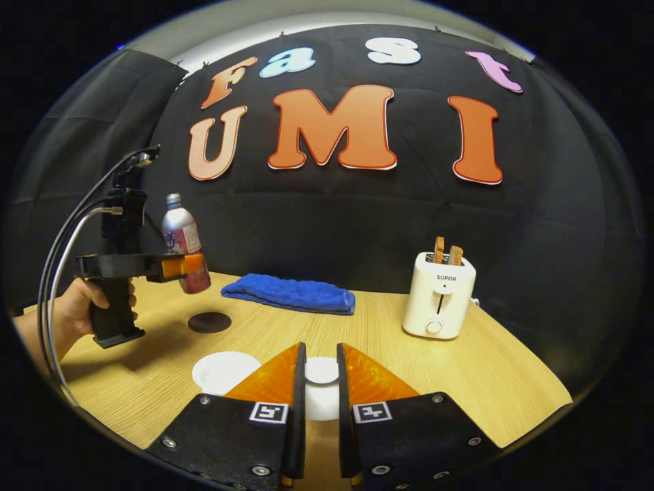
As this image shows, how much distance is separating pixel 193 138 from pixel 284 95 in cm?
42.0

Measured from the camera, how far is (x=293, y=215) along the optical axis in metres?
0.613

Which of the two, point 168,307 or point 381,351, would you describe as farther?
point 168,307

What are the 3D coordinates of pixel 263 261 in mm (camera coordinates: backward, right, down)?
(-680, -205, 58)

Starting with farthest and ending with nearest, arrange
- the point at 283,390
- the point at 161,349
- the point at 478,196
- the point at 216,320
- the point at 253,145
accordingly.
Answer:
the point at 253,145 > the point at 478,196 > the point at 216,320 > the point at 161,349 > the point at 283,390

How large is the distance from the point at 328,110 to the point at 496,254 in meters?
0.646

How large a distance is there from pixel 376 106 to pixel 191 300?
76.4 cm

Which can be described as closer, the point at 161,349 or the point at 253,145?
the point at 161,349

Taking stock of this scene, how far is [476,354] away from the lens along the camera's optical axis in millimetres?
272

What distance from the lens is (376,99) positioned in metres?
0.460

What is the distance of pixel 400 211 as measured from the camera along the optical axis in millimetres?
528

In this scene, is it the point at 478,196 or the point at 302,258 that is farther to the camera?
the point at 302,258

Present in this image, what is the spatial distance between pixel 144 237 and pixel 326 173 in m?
0.890

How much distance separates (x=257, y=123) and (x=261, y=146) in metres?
0.101

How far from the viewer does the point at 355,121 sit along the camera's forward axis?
0.495 metres

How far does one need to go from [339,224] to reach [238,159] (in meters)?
0.405

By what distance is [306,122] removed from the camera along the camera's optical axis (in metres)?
0.535

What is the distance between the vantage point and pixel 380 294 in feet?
2.005

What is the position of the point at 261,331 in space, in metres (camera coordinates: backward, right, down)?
(-0.384, -0.128, 0.192)

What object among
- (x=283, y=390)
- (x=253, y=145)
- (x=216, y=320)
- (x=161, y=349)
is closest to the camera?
(x=283, y=390)

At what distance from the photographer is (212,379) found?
17.0 cm

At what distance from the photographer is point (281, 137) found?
56.7 cm

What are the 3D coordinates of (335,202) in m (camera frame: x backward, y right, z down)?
(-0.572, 0.023, -0.129)
